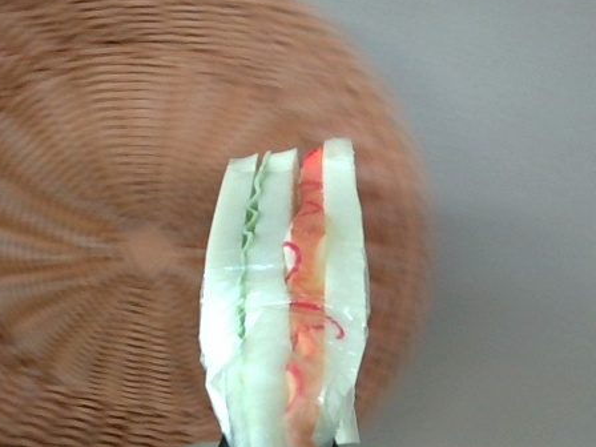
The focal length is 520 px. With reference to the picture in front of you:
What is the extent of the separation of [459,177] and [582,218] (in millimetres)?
79

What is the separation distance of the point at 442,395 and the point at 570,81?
20.4 cm

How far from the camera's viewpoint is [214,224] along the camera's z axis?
0.154 meters

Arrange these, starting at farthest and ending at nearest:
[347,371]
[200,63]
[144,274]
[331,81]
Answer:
[144,274] > [200,63] > [331,81] > [347,371]

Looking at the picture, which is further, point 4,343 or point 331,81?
point 4,343

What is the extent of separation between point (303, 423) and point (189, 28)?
0.214 meters

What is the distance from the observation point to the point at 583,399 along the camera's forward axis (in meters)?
0.321

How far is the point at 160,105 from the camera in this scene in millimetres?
289

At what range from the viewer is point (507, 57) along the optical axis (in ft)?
0.935

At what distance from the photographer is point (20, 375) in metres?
0.311

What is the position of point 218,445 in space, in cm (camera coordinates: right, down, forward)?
(-2.0, 5.6, 12.7)

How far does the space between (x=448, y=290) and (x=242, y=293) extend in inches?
8.12

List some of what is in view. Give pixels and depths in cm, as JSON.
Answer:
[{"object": "sandwich", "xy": [288, 326], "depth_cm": 13.1}, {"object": "basket", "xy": [53, 220], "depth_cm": 30.3}]

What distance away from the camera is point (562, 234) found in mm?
302

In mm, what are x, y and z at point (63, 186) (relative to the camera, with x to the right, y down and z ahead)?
(-133, -20, 300)

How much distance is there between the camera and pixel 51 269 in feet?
1.006

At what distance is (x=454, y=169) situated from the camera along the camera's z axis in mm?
298

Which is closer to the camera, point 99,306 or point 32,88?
point 32,88
